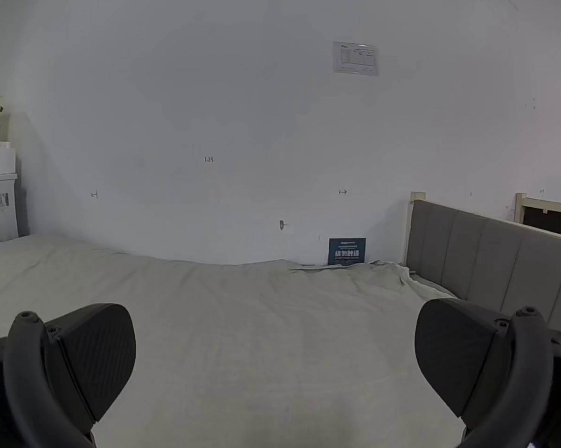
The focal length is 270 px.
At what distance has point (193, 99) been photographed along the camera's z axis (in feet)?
3.507

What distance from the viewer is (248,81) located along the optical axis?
3.461 feet

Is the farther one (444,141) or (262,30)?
(444,141)

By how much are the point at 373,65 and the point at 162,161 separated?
1.099 meters

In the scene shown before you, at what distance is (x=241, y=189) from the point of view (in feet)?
3.798

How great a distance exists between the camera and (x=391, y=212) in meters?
1.188

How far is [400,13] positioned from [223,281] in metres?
1.519

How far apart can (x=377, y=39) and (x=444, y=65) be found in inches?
15.58

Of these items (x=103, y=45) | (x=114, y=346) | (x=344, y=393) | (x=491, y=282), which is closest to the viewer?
(x=114, y=346)

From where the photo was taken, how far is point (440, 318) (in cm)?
8.4

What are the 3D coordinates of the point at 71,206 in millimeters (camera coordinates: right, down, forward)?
(-1148, -45, 1169)

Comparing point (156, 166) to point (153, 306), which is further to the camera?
point (156, 166)

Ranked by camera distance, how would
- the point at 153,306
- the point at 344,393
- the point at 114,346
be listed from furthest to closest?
the point at 153,306, the point at 344,393, the point at 114,346

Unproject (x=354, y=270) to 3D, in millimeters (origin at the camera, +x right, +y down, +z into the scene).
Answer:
(308, 204, 1092)

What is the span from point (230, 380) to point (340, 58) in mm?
1266

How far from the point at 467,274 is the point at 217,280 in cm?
85.1

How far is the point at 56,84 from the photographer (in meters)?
1.017

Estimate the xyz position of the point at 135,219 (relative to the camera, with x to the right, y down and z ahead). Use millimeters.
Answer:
(-708, -1, 1180)

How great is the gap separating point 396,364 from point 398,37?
1.358m

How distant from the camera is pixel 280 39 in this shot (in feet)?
3.310

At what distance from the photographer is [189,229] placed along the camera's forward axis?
1191mm

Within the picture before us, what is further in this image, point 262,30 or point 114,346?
point 262,30

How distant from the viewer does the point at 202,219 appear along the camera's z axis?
3.878ft
